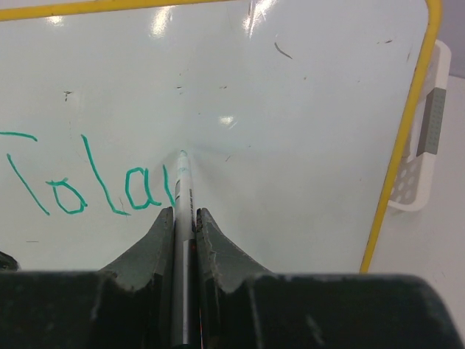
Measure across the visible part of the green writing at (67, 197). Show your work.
Actual size ≈ 3.0 cm
Opposite edges: (55, 181), (79, 213)
Size in pixels = sqrt((79 - 55)^2 + (213 - 181)^2) = 40 px
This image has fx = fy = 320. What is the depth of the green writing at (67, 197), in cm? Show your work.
Distance from the camera = focal length * actual size / size in pixels = 320 * 3.0 / 40 = 24.0 cm
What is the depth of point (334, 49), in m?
0.17
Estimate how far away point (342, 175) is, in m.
0.21
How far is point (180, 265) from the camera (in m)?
0.11
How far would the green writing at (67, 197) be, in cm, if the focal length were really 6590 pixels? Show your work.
Distance from the camera = focal length * actual size / size in pixels = 6590 * 3.0 / 40 = 494.2 cm
